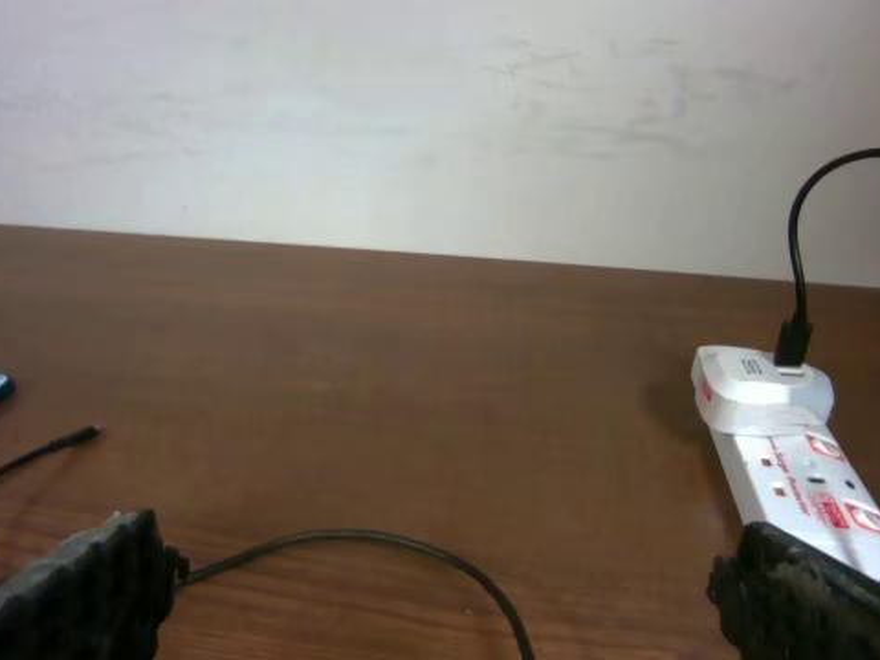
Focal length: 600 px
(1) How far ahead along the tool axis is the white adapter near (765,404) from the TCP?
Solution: 21.8 centimetres
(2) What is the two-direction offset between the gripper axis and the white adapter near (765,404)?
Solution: right: 17.6 centimetres and down: 10.8 centimetres
